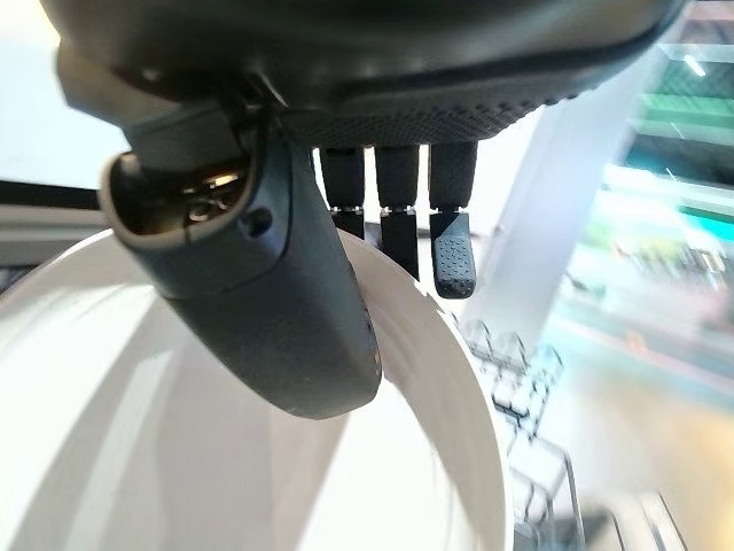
Determine whether point x=393, y=468 is positioned farther from the camera than point x=382, y=66. Yes or no?
Answer: yes
what is distance between point x=107, y=385 and point x=266, y=533
Answer: 7.6 cm
Give me the depth of point x=453, y=262.
Answer: 12.7 cm
If I'm looking through this camera, how far away is point x=107, y=385?
Answer: 12.1 cm
depth of point x=165, y=124
Answer: 4.8 cm
What's the depth to point x=130, y=369?
Answer: 12.6 cm
